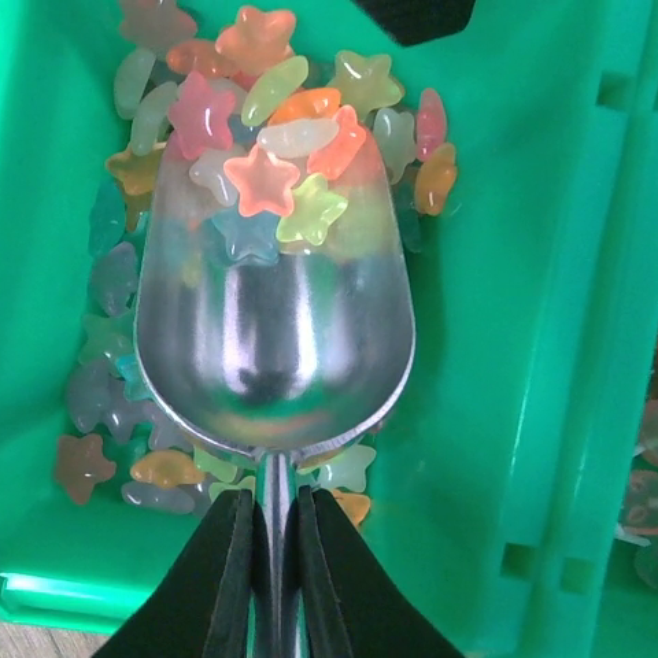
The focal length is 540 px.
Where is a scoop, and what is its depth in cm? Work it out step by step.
Pixel: (281, 359)
Opposite edges: (163, 409), (400, 389)
Size in pixels = sqrt((400 - 163)**2 + (409 - 389)**2) = 238 px
Real size ~ 4.7 cm
Distance = focal length * real size / size in pixels = 540 * 4.7 / 238 = 10.7 cm
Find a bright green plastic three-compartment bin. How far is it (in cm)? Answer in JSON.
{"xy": [573, 96], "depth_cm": 10.5}
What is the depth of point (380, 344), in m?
0.113
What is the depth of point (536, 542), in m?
0.101
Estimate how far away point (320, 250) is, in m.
0.123
